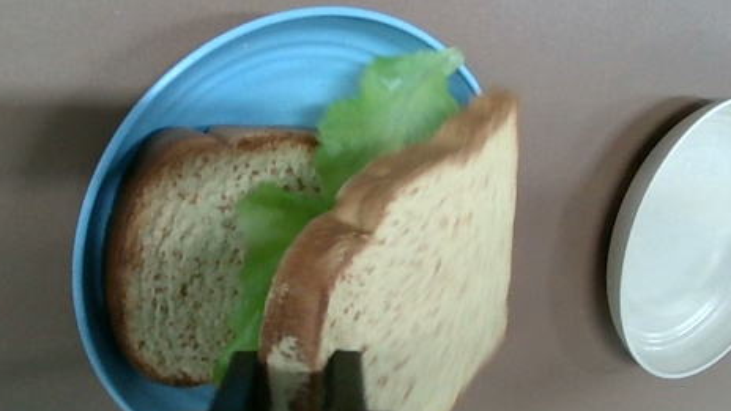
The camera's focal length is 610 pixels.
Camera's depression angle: 54 degrees
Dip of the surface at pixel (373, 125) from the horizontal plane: 64 degrees
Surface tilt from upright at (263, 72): 70 degrees
